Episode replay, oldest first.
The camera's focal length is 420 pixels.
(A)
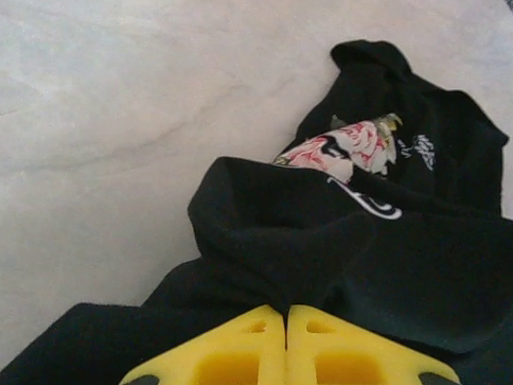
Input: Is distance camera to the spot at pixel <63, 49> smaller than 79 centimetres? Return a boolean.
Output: true
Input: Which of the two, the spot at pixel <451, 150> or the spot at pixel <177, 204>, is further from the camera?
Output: the spot at pixel <451, 150>
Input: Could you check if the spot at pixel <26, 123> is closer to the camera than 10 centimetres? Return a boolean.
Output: false
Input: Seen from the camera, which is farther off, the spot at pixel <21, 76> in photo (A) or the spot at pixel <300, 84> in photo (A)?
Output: the spot at pixel <300, 84> in photo (A)
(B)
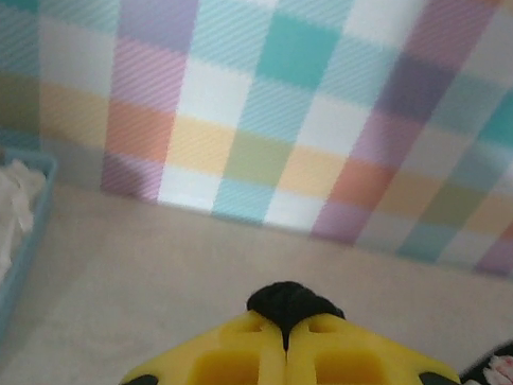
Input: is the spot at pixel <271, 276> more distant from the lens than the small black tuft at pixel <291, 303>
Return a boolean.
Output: true
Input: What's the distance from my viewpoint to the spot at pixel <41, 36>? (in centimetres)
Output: 50.6 centimetres
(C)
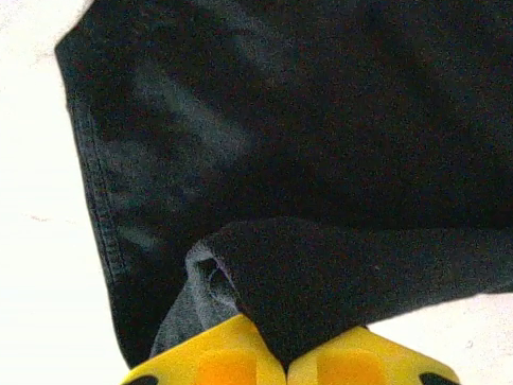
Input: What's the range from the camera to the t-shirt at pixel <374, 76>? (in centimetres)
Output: 22.8 centimetres
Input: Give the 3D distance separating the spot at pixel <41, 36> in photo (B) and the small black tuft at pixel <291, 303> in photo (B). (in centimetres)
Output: 54.0 centimetres
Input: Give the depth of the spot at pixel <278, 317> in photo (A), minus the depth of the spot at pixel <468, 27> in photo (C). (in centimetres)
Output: -14.6 centimetres
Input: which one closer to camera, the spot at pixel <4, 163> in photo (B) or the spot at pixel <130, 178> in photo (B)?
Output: the spot at pixel <4, 163> in photo (B)
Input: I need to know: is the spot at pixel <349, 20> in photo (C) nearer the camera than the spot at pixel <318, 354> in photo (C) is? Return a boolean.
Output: false
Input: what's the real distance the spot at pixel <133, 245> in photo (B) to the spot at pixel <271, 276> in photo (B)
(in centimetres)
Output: 20.4 centimetres
